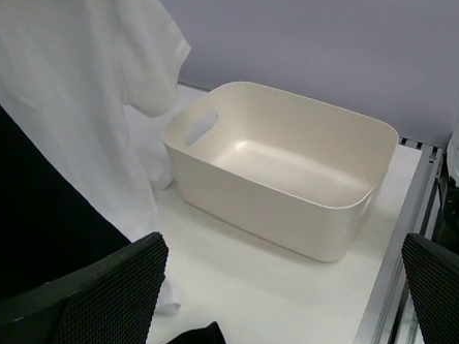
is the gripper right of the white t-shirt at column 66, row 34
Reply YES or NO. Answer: YES
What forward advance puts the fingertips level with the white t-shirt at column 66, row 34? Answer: 322 mm
